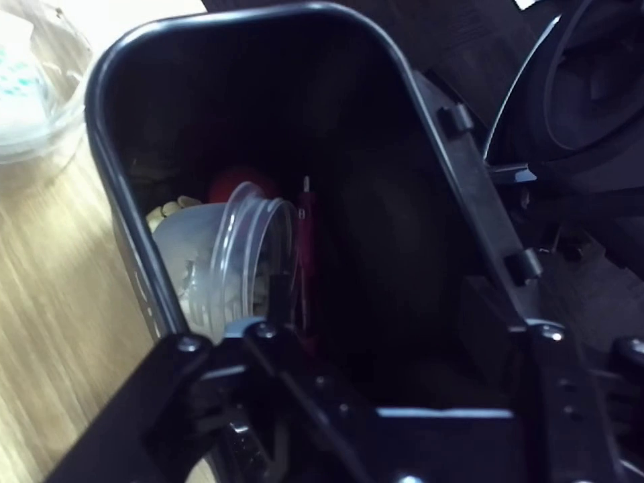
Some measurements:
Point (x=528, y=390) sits 104 mm from the camera.
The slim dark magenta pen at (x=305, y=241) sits 272 mm from the camera.
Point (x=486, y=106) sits 1323 mm from the camera.
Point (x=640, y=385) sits 117 mm from the camera.
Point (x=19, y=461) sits 250 mm from the camera.
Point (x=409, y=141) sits 194 mm from the camera.
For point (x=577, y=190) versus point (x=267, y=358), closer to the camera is point (x=267, y=358).
